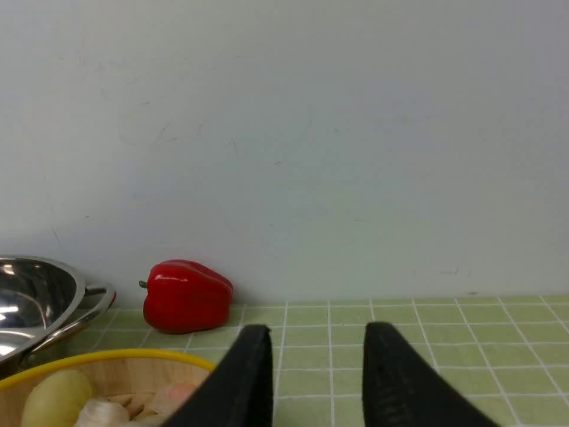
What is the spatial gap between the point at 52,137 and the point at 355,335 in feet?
1.21

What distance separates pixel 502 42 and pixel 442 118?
3.44 inches

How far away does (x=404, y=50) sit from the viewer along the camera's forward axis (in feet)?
1.70

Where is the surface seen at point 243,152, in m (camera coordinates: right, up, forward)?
(-0.042, 0.063, 0.560)

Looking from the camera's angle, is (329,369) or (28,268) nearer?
(329,369)

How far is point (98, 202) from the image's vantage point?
58.6 centimetres

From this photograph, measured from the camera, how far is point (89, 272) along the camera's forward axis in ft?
2.02

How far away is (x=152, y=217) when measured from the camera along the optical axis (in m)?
0.59

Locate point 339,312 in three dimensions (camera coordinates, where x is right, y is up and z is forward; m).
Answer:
(0.061, -0.109, 0.586)

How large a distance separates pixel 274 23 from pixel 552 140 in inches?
11.85

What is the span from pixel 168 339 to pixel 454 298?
12.56 inches

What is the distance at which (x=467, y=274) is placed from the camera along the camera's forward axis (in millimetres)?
600

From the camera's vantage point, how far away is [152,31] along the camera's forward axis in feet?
1.71

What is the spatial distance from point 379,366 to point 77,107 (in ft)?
1.72

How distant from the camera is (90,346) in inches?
21.56

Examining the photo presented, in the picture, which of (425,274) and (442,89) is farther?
(425,274)

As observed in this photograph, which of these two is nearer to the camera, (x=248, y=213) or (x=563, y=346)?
(x=563, y=346)

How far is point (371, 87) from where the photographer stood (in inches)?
20.89

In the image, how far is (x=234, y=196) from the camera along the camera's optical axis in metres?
0.58

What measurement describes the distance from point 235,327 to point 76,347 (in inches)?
6.28

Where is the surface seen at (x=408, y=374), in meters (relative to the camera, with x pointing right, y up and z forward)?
(0.021, -0.027, 0.090)
